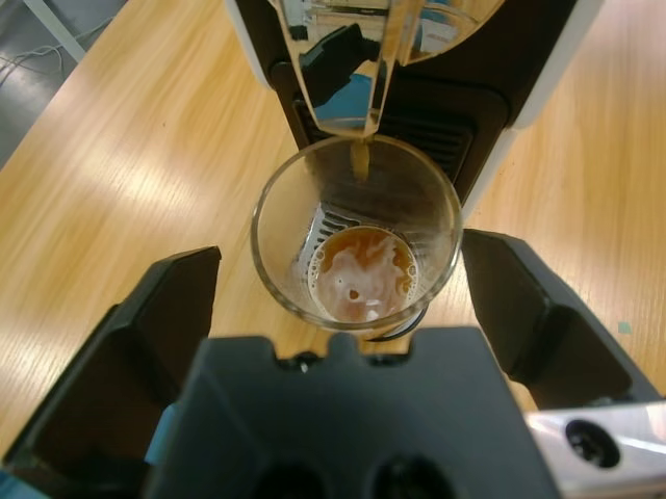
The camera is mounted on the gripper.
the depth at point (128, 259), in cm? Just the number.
23.6
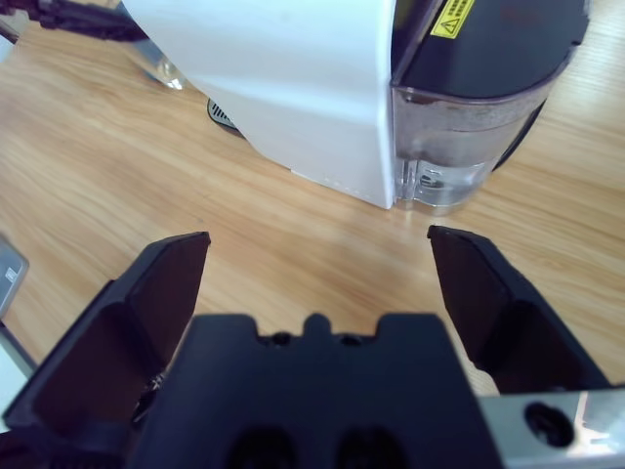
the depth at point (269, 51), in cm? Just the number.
16.3
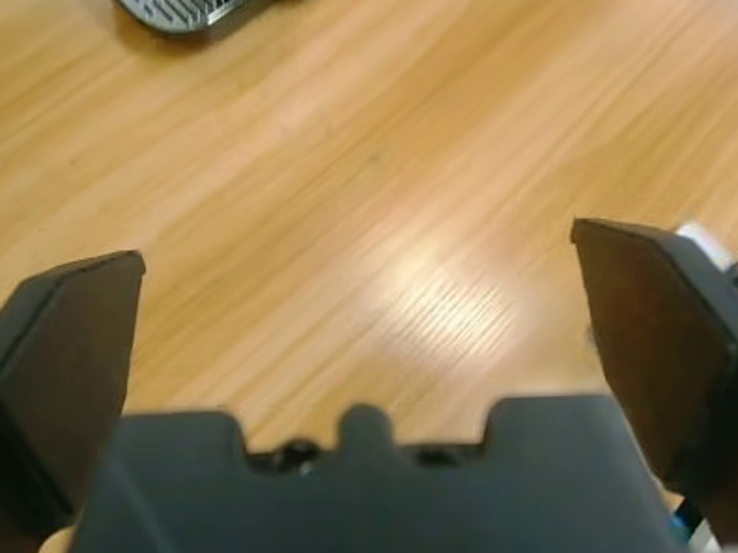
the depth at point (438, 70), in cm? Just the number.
37.2
